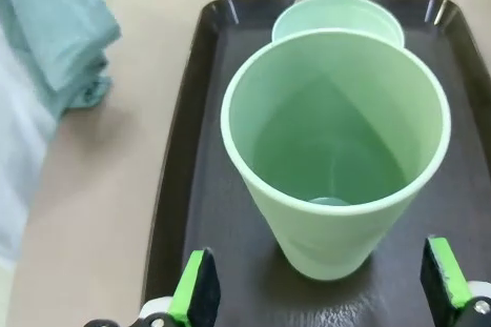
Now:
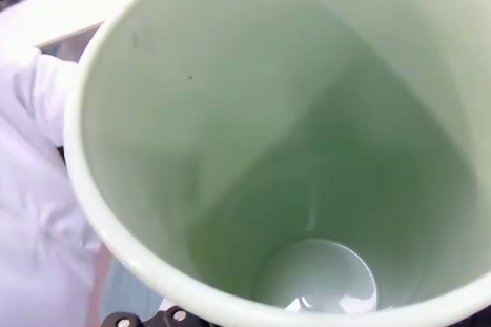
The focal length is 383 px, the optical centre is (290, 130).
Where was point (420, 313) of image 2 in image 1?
on the gripper
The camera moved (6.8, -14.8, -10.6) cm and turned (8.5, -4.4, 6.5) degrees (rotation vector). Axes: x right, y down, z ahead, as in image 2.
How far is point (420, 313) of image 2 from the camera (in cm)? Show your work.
Same point in image 1: it moves with the camera, so can't triangulate
Estimated depth ~ 5.0 cm
